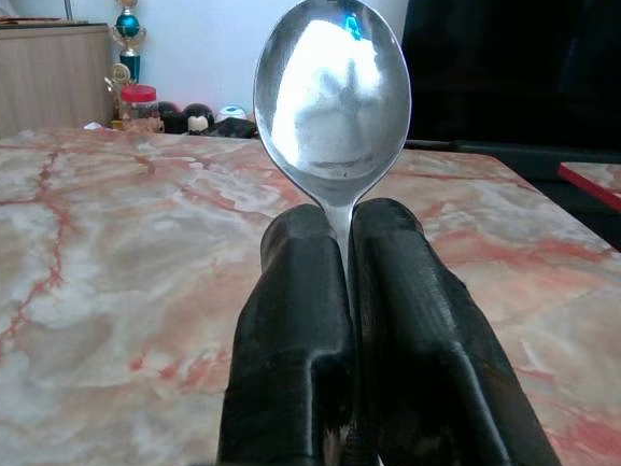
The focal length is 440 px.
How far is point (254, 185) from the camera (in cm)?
59.5
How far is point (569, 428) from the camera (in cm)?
25.7
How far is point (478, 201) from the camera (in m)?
0.584
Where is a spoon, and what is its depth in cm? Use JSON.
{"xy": [332, 93], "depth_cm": 11.2}
